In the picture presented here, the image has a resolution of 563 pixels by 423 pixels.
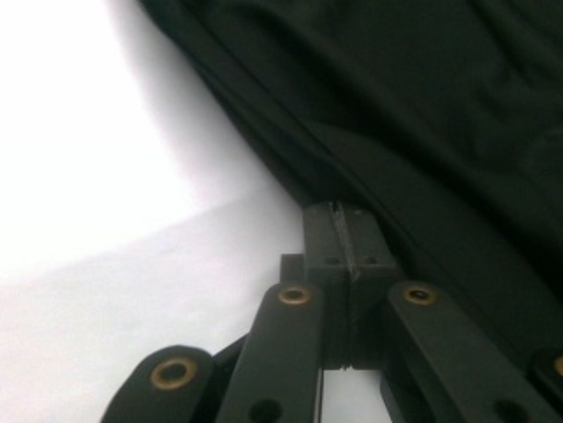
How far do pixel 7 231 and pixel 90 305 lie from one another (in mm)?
30

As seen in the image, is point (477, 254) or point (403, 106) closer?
point (477, 254)

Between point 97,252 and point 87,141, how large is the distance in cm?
3.6

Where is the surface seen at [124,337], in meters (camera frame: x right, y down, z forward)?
(-0.041, 0.033, 0.100)

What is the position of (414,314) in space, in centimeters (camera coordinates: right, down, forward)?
(2.3, 1.8, 6.5)

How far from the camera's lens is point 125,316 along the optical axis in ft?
0.337

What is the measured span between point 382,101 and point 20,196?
0.119m

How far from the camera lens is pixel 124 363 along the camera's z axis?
3.86 inches

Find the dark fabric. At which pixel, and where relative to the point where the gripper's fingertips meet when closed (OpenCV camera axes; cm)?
(470, 113), offset (7.1, -5.1, 5.7)

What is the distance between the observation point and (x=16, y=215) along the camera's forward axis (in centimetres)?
10.6

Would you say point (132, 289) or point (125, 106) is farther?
point (125, 106)

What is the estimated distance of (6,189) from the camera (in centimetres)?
10.8

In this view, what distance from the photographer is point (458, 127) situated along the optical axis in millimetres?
165

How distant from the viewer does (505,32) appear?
197 mm

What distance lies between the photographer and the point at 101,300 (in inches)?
4.04

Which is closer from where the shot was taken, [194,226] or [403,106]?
[194,226]

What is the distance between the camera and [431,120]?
16.2 cm

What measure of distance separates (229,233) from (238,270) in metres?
0.012
